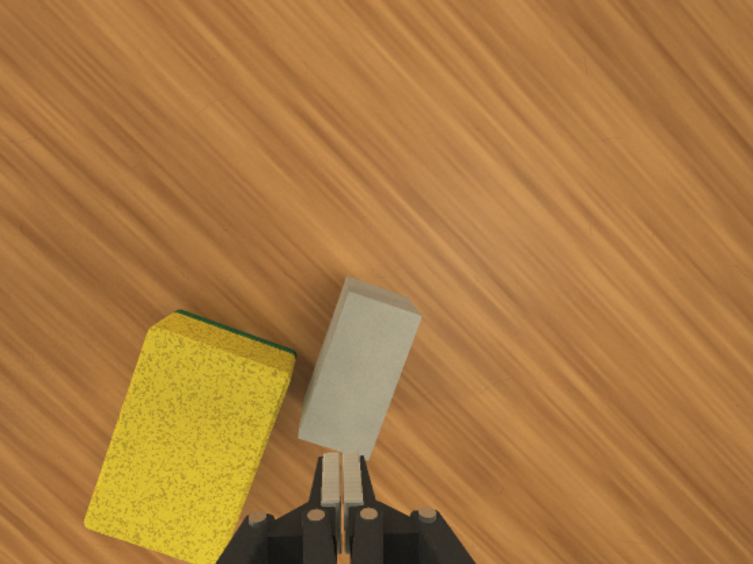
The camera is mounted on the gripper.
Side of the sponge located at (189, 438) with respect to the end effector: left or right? left
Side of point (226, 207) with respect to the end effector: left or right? left
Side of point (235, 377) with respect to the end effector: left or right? left
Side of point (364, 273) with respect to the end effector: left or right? right
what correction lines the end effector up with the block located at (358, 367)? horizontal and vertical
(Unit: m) right: 0.007 / up: 0.021
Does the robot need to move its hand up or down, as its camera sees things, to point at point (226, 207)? up
